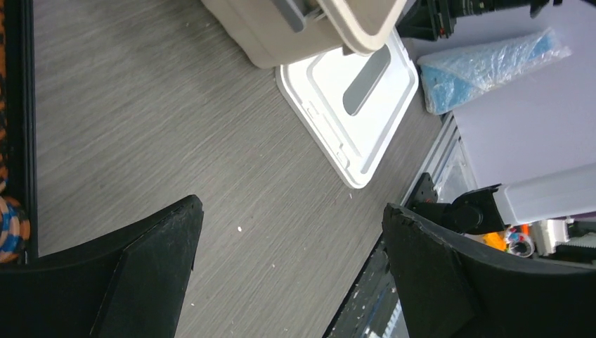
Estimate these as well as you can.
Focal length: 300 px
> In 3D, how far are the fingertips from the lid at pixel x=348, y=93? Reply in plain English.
Distance from the fingertips to the lid at pixel x=348, y=93: 31.9 centimetres.
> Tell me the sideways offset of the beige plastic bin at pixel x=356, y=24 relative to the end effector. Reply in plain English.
To be in line with the beige plastic bin, the fingertips should slide 4.9 centimetres right.
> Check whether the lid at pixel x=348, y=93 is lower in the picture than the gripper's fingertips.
No.
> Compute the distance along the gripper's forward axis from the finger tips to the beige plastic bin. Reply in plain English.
Along the tool axis, the beige plastic bin sits beyond the tool tip by 15.5 centimetres.
